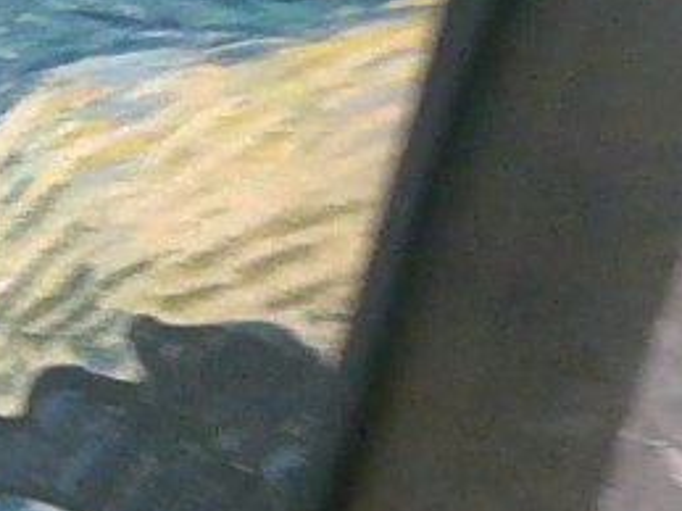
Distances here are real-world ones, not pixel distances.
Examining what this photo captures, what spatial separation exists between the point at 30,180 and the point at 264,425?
3.2 centimetres

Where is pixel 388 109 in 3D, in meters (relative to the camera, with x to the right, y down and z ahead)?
(0.003, -0.010, 0.072)

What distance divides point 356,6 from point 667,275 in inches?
3.42

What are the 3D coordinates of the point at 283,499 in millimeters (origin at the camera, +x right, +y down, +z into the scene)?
(-4, 18, 74)

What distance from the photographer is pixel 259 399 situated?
0.076 metres

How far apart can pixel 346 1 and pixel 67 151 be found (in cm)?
2.8

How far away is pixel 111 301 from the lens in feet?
0.276

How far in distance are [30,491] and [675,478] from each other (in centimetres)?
9.2

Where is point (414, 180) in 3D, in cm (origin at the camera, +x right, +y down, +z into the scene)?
(0.5, -0.5, 7.3)

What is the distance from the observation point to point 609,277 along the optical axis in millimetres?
149

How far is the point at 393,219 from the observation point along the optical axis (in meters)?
0.073

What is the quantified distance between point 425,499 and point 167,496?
89 mm

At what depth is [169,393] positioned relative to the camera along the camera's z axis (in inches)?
3.16

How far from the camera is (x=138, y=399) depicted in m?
0.082

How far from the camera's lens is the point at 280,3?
0.077 m

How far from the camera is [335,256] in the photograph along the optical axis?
0.073 metres

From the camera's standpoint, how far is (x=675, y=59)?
0.480ft
